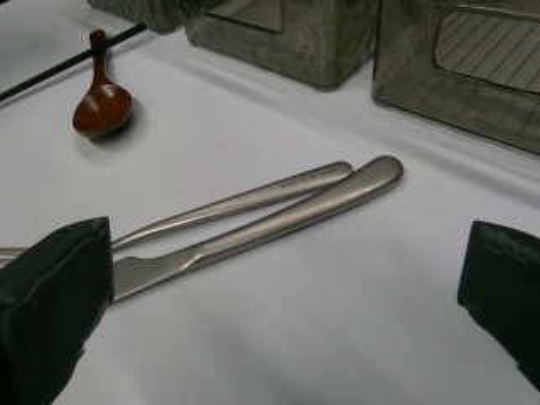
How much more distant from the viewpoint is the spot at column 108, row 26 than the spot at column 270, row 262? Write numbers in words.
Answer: Eight inches.
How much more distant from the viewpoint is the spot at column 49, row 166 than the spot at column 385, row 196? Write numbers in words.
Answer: Two inches.
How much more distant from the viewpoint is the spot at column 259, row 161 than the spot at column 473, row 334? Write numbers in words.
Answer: Three inches.
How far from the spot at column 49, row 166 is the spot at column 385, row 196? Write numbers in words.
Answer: Eight inches.
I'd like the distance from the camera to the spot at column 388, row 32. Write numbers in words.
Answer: Eight inches.
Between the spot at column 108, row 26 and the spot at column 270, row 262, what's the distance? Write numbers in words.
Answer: Thirteen inches.
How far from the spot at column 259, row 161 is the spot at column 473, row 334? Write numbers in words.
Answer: Five inches.
